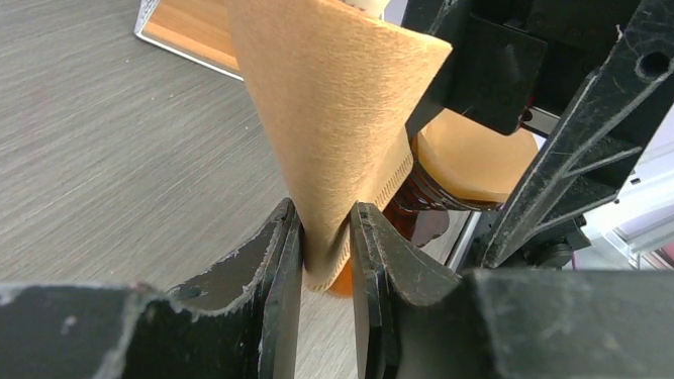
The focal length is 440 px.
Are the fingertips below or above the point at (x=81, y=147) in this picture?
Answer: below
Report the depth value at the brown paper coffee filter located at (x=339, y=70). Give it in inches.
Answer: 3.7 in
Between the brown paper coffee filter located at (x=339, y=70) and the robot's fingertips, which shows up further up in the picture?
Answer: the brown paper coffee filter located at (x=339, y=70)
